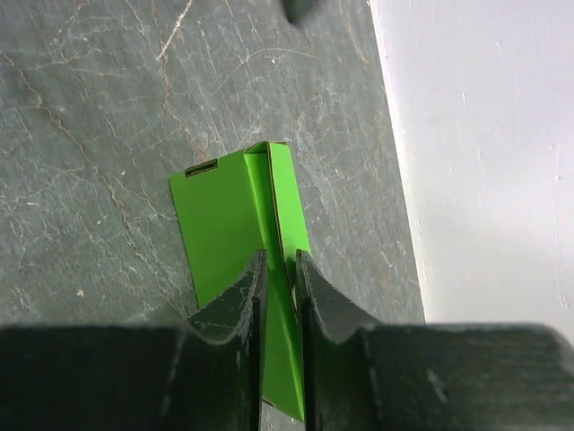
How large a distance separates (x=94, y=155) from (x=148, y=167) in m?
0.029

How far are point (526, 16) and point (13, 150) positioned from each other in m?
0.571

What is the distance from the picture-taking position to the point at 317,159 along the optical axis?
346mm

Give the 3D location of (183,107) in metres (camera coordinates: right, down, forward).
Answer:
(-0.064, -0.068, 0.219)

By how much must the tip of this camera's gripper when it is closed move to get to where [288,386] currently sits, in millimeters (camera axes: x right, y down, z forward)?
(3, 55, 0)

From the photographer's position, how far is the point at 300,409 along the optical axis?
15.0cm

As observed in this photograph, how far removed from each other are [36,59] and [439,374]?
0.196 m

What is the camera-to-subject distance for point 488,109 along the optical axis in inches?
19.27

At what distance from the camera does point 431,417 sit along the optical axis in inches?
1.14

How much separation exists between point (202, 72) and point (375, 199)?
28.6cm

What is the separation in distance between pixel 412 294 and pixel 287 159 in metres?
0.440

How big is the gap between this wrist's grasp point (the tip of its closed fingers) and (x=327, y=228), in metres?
0.201

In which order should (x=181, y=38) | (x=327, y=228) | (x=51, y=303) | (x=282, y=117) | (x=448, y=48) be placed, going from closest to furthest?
(x=51, y=303) → (x=181, y=38) → (x=282, y=117) → (x=327, y=228) → (x=448, y=48)

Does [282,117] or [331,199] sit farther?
[331,199]

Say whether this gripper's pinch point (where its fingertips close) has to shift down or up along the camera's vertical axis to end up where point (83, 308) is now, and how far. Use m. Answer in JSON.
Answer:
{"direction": "down", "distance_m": 0.024}

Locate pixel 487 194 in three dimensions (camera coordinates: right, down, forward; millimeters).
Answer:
(296, -32, 509)

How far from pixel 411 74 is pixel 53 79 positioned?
502 mm

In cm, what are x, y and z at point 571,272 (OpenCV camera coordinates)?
(38.9, 7.7, 47.2)

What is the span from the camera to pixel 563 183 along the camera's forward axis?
45.9 cm

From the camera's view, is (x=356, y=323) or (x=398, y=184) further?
(x=398, y=184)

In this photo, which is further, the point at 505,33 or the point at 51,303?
the point at 505,33

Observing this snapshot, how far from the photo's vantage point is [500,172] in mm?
496

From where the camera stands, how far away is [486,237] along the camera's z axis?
52.0cm

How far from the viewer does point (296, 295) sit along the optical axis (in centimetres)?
14.2

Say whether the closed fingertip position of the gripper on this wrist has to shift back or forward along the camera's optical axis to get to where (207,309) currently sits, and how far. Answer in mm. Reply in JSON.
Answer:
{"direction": "back", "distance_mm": 61}

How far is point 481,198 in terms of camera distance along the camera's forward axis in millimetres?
514

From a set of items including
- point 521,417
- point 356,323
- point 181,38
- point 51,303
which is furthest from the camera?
point 181,38
